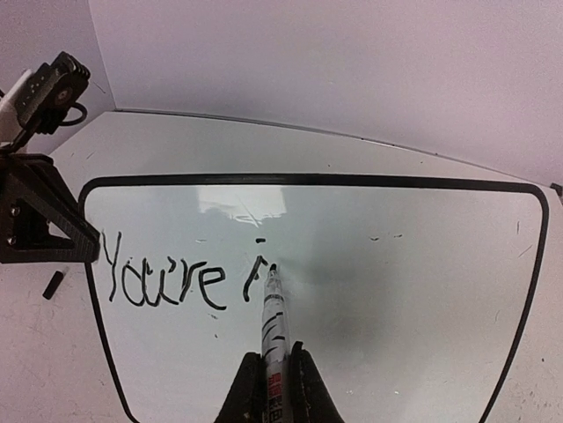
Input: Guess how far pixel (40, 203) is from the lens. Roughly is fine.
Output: Approximately 15 cm.
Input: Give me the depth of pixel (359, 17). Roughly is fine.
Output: That's 43 cm.
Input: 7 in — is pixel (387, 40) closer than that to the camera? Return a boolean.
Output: false
